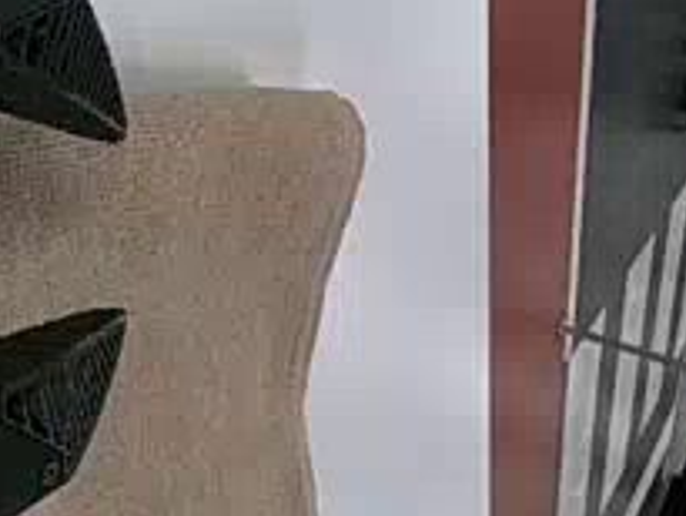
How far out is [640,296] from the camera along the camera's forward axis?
487.0cm

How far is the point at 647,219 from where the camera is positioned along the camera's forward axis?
15.000ft

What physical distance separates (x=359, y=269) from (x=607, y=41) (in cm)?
309.4

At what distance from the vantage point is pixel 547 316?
331.8 centimetres

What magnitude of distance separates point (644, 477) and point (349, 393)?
7.317 metres

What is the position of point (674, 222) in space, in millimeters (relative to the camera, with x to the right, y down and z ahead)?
(2472, -263, 5273)

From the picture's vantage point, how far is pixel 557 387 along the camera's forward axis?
3.737 metres

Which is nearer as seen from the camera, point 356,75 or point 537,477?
point 356,75

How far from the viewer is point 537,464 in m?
3.797

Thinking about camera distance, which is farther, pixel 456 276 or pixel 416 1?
pixel 456 276

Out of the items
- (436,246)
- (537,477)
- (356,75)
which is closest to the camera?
(356,75)

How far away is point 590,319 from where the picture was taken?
13.187 feet

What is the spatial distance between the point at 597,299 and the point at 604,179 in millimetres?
767

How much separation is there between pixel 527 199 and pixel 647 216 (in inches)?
84.88

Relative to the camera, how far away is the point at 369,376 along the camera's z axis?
0.458 m

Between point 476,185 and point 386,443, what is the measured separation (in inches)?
7.43

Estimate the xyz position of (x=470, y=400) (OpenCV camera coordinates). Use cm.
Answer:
(10.4, 11.5, 59.2)

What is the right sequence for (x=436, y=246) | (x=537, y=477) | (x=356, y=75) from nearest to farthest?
(x=356, y=75) < (x=436, y=246) < (x=537, y=477)

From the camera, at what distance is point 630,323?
480.2cm

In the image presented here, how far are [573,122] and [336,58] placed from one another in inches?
112.83

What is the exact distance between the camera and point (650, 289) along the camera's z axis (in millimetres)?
5066

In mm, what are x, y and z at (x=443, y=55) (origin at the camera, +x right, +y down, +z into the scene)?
(60, -122, 428)

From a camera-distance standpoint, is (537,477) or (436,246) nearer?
(436,246)
